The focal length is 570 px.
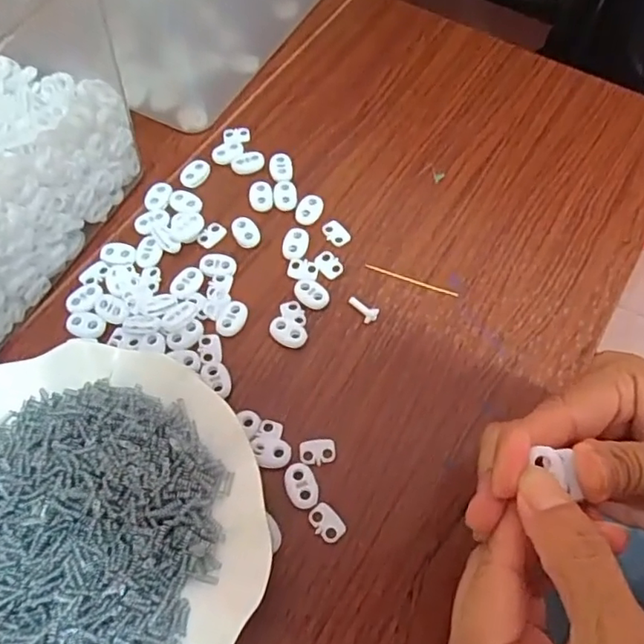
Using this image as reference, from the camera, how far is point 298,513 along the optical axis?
28.6 centimetres

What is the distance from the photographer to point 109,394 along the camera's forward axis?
29.6 centimetres

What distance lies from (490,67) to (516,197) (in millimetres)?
121

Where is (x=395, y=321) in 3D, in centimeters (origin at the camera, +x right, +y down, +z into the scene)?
(4.4, 0.0, 33.9)

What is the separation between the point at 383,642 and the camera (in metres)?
0.263

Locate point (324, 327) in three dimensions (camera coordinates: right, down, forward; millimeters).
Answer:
(1, 4, 337)

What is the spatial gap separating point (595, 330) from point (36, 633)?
12.72 inches

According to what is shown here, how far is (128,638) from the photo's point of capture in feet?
0.813

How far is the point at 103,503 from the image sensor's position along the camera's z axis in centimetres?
26.7

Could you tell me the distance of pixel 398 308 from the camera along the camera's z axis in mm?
343

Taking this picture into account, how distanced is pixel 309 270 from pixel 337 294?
0.079 feet

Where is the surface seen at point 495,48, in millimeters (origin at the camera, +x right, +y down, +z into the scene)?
(134, -212, 441)

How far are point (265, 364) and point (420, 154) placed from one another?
18.6 cm

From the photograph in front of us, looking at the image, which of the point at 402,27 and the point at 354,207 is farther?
the point at 402,27

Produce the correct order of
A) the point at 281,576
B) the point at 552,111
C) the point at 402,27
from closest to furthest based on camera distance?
the point at 281,576
the point at 552,111
the point at 402,27

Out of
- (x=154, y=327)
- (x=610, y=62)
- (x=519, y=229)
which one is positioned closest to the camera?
(x=154, y=327)

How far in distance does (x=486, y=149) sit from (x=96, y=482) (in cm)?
32.2

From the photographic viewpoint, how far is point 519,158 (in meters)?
0.393

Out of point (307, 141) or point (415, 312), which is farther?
point (307, 141)

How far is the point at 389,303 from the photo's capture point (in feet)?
1.130

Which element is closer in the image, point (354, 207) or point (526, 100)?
point (354, 207)

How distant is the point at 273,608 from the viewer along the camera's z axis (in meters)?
0.268

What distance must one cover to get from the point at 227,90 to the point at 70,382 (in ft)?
0.806
